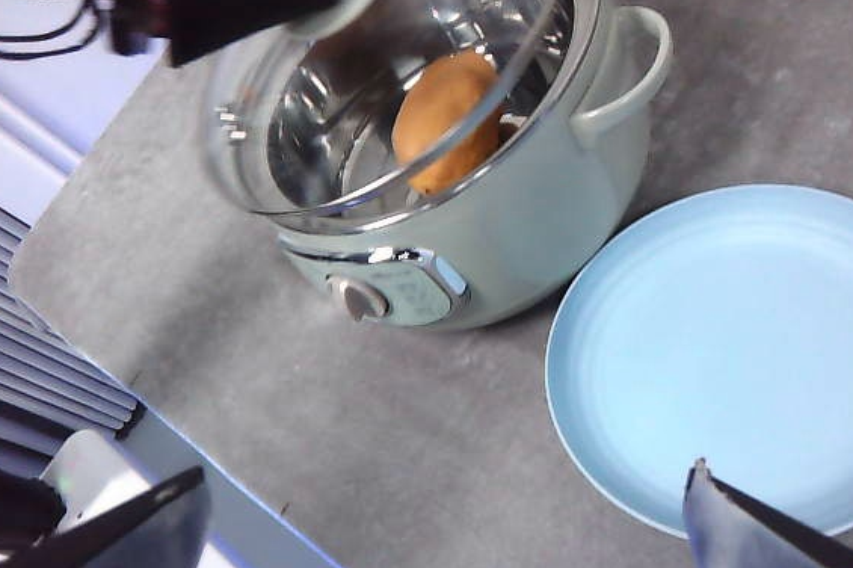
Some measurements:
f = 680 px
Distance-wise, which is closer to the fingertips: the lid at 302,108 or the blue plate at 742,330? Return JSON.
Answer:
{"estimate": "blue plate"}
What distance is the potato at 456,80 from the robot's fingertips? Use meters. Return JSON.
Answer:
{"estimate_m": 0.343}
